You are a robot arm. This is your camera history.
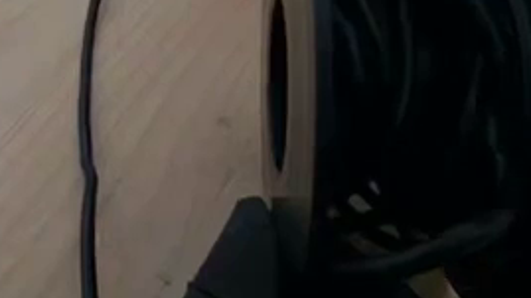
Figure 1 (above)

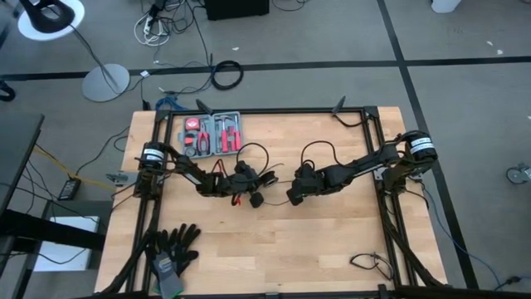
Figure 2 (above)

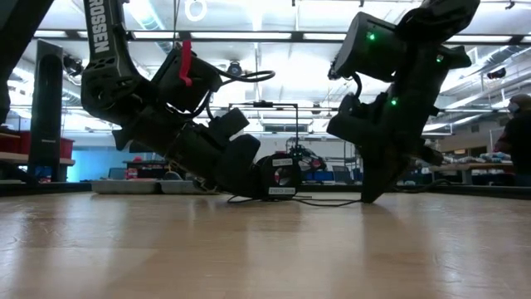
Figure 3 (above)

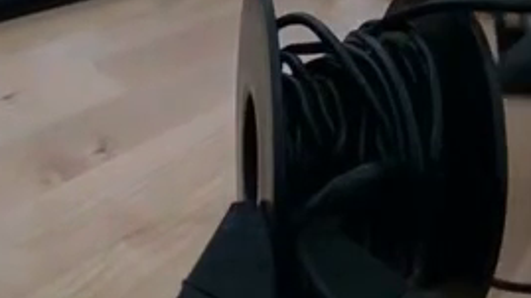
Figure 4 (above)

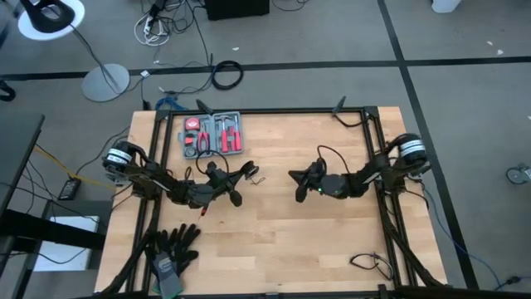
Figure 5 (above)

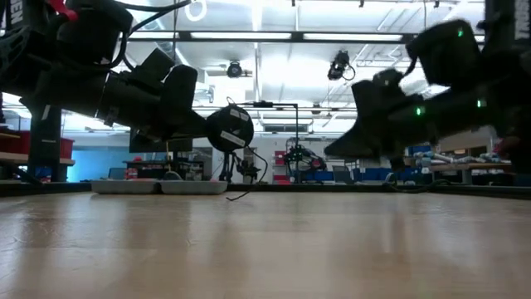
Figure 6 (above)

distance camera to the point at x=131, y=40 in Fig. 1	14.7 cm
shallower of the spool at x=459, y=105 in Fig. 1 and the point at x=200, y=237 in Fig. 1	the spool at x=459, y=105 in Fig. 1
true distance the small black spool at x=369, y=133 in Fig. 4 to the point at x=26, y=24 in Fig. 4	36.0 cm
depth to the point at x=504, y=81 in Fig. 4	25.0 cm
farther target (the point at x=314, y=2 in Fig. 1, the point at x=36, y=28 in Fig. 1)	the point at x=36, y=28 in Fig. 1
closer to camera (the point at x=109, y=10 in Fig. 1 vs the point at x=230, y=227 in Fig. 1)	the point at x=230, y=227 in Fig. 1
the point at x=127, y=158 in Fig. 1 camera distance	12.6 cm
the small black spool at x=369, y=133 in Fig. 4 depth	12.0 cm
